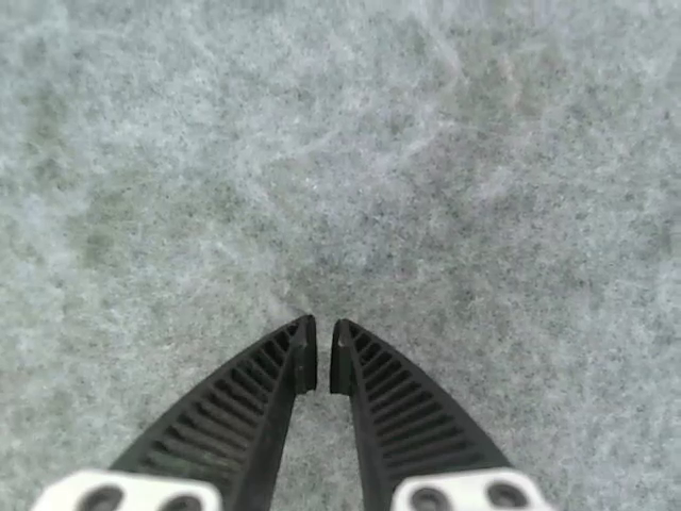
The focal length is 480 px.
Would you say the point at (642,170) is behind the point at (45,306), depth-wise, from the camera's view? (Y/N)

Y

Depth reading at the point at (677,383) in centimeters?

15.0

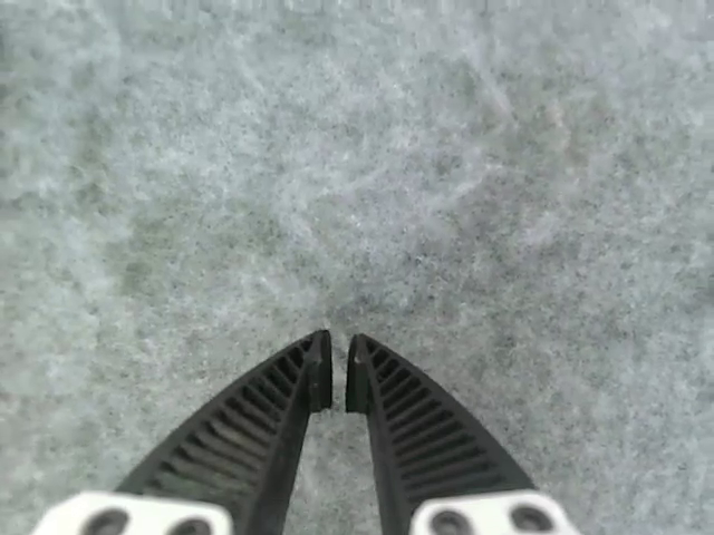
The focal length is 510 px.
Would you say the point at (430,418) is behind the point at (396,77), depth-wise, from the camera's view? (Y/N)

N

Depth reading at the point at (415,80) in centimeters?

15.2

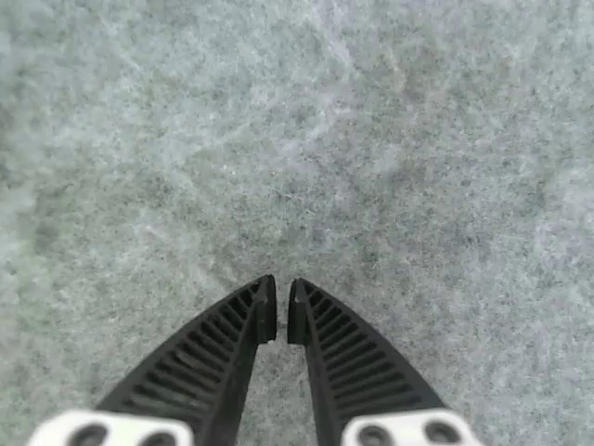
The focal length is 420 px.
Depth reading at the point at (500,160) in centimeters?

15.5

